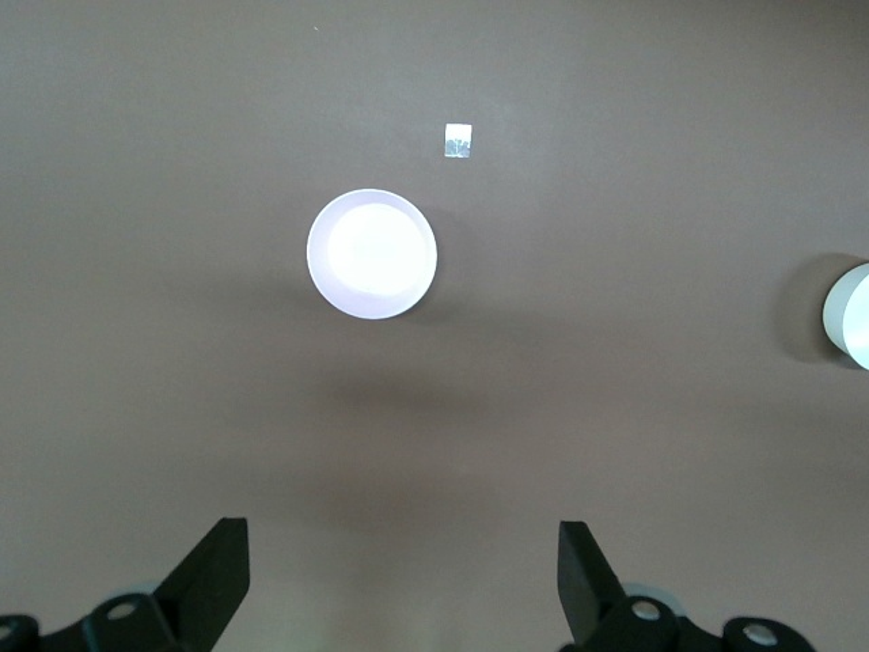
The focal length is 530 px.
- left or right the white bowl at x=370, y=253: left
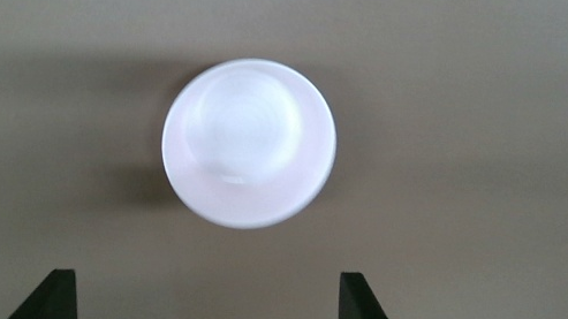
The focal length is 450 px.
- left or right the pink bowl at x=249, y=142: right
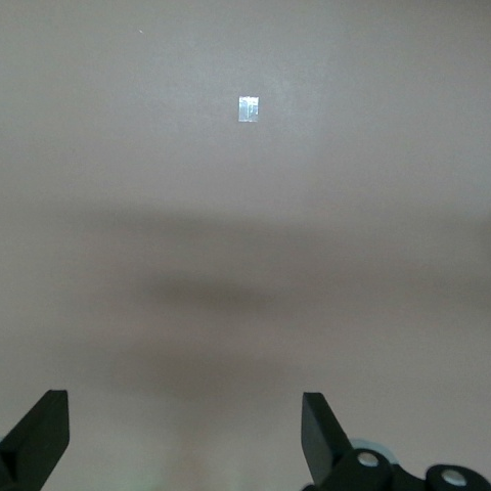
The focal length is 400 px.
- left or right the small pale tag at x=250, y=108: right
